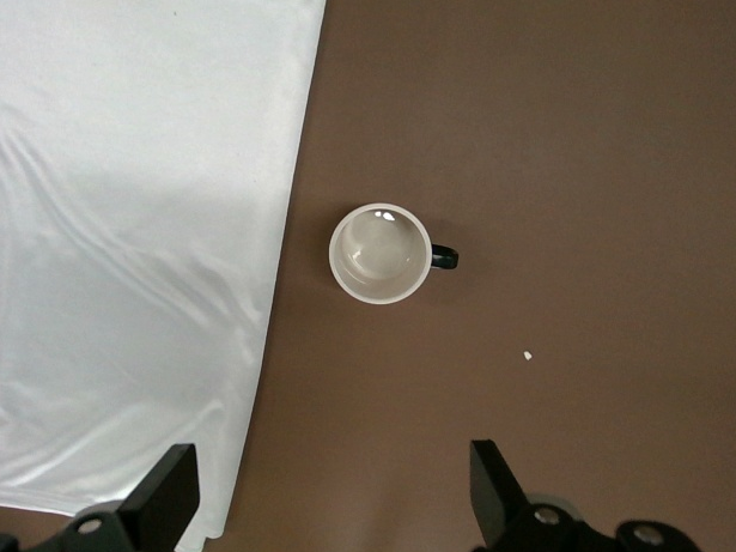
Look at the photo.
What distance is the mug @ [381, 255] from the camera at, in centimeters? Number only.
51.6
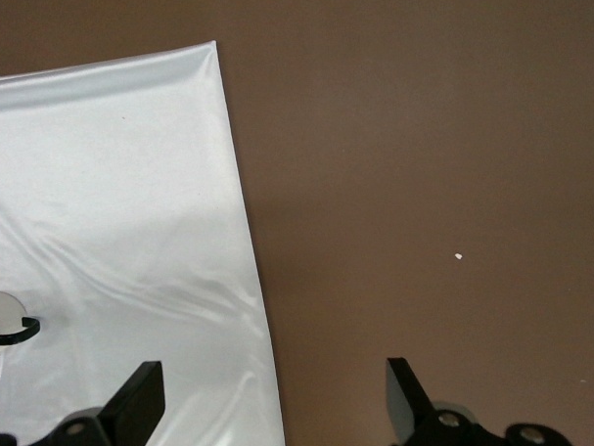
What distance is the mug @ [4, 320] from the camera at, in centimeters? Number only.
53.9
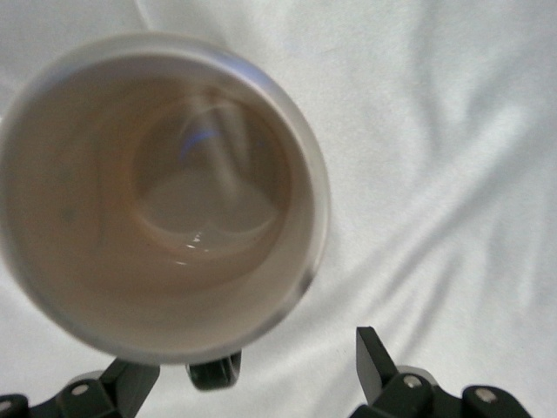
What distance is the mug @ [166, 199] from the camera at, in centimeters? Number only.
17.1
